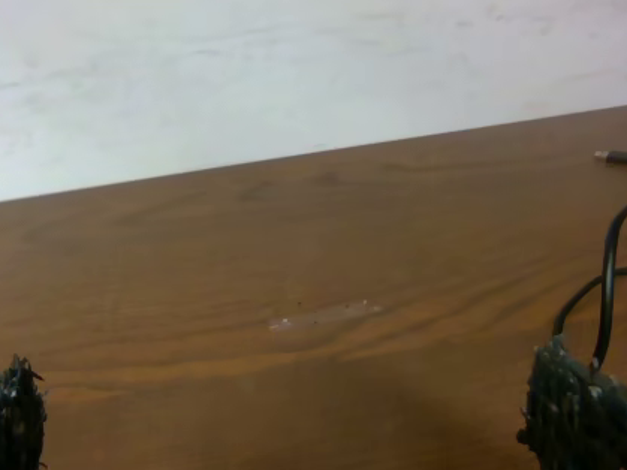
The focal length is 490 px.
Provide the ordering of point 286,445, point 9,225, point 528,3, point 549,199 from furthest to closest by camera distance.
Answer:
point 528,3
point 9,225
point 549,199
point 286,445

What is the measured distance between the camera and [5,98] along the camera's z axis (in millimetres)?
520

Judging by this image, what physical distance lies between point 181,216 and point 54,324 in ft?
0.576

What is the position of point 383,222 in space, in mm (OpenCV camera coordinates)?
(65, -12, 467)

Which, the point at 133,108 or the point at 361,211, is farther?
the point at 133,108

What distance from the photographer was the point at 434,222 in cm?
46.0

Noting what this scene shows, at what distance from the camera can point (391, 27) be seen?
0.560 m

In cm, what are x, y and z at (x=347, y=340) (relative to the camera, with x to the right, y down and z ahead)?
(2.3, 7.3, 34.0)

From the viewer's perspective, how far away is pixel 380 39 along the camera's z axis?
1.852ft

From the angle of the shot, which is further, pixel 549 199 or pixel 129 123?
pixel 129 123

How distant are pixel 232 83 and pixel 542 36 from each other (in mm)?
373

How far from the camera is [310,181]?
55.2 centimetres

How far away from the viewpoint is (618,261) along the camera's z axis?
0.389 meters

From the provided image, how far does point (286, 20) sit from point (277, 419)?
16.83 inches

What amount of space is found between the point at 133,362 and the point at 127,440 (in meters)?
0.065

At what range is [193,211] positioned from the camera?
1.699ft

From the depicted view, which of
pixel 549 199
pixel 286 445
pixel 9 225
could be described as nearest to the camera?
pixel 286 445

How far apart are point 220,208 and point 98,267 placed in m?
0.141

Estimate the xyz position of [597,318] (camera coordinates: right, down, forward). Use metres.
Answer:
(0.189, 0.055, 0.340)

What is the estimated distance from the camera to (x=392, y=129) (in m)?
0.624

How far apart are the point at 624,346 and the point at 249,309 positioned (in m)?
0.251

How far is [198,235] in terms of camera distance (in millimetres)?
474

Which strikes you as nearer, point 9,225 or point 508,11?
point 9,225
